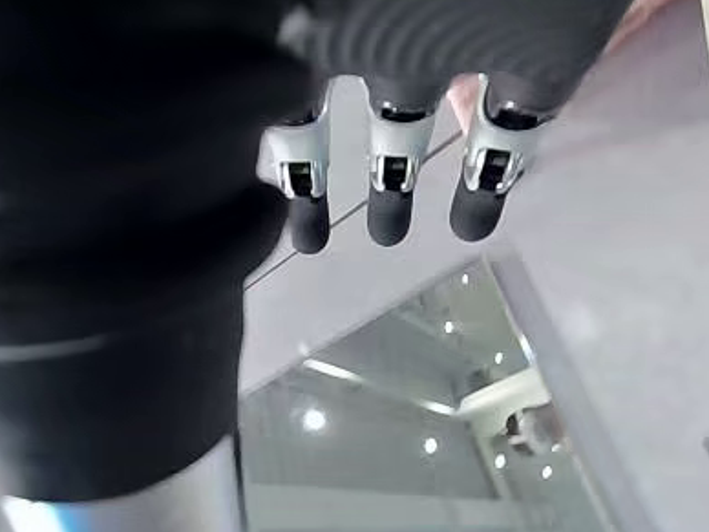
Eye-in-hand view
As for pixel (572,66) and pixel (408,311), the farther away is pixel (408,311).
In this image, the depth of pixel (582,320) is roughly 69.7 cm.
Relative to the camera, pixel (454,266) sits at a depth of 84.8 cm.
